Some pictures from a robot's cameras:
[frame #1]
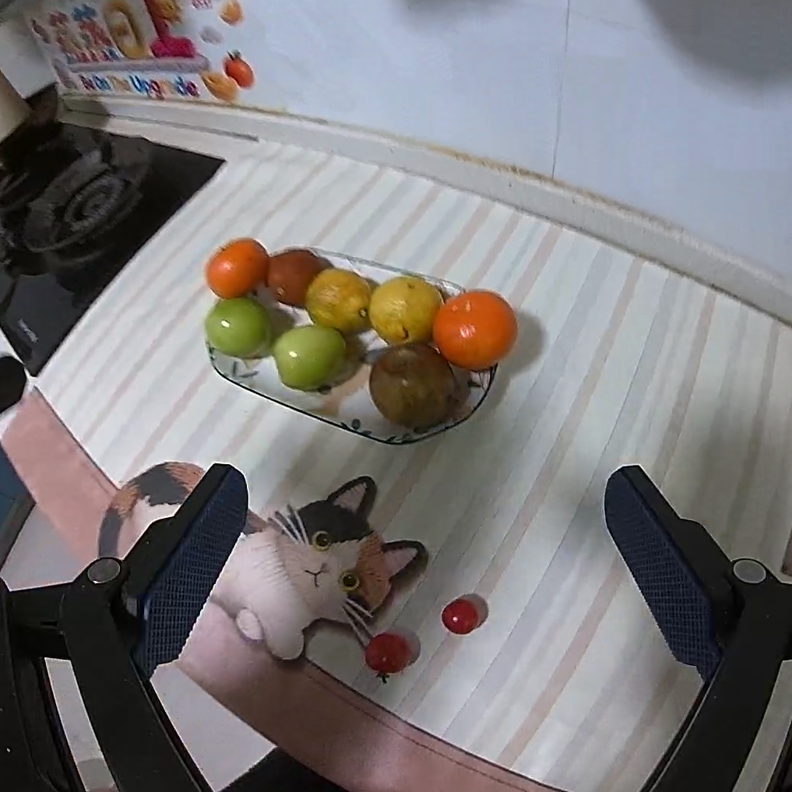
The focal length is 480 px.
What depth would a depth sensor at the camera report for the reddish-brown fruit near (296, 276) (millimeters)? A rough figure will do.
421 mm

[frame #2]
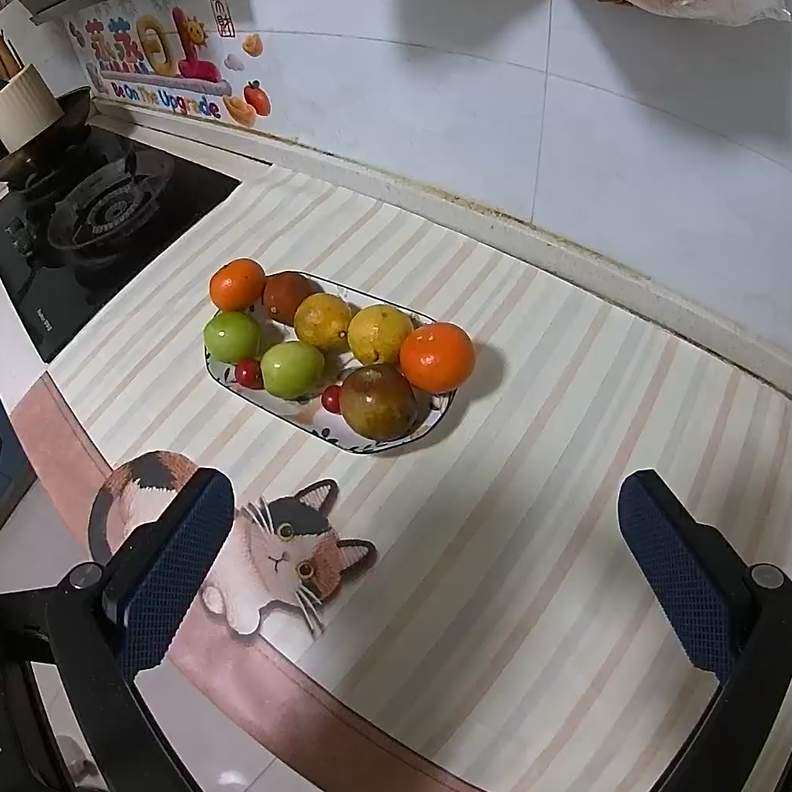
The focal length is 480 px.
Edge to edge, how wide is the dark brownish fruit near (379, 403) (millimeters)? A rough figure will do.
62 mm

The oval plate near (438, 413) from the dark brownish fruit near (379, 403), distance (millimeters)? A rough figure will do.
63 mm

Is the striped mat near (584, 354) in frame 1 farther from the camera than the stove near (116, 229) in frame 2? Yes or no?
no

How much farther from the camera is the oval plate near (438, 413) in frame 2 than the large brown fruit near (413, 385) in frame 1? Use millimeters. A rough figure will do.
79 mm

